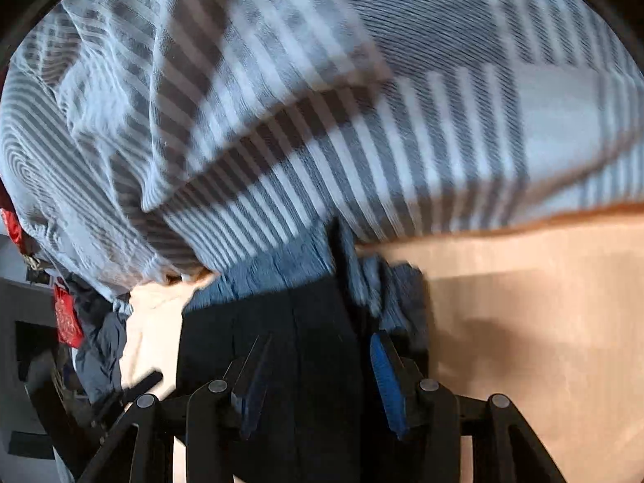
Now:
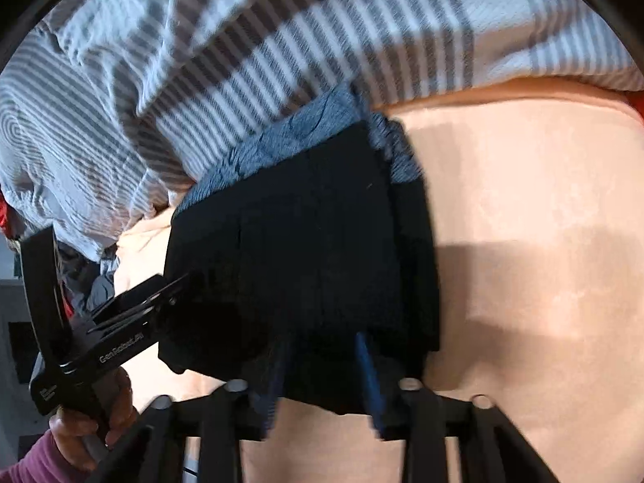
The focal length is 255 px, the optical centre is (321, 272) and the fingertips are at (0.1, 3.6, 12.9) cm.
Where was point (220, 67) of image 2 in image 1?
[225, 187]
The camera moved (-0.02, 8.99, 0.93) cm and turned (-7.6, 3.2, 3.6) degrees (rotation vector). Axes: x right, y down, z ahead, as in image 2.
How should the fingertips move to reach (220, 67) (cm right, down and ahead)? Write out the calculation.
Same point in image 1: (225, 187)
Lens distortion: too large to triangulate
Depth ≈ 14.6 cm
Right of the camera ≈ -8.3 cm
Down from the camera ≈ -16.9 cm
Offset = (right, down, depth) − fingertips = (-8.3, -16.9, 14.6) − (0.1, 3.6, 12.9) = (-8.4, -20.5, 1.7) cm
Would closing now pinch that exact spot? no
